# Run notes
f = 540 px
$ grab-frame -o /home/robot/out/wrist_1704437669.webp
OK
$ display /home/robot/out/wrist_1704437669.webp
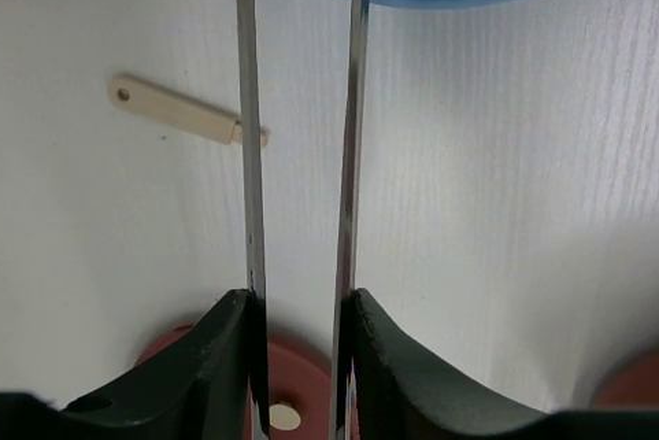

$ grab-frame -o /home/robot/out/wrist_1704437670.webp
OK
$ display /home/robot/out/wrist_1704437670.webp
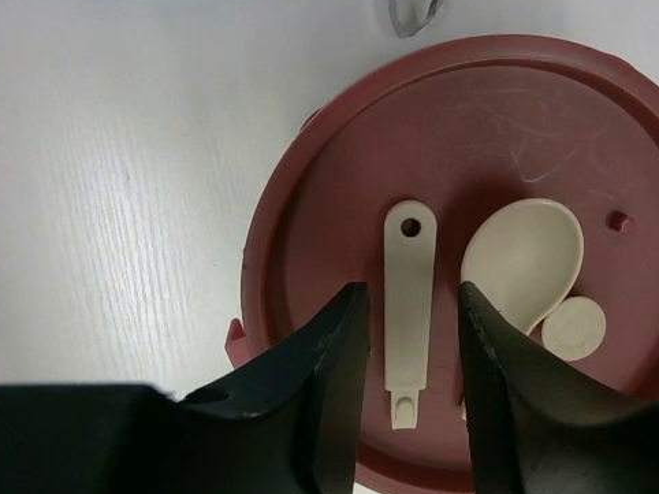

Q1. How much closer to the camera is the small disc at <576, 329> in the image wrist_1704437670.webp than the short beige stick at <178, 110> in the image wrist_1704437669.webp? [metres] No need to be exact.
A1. 0.07 m

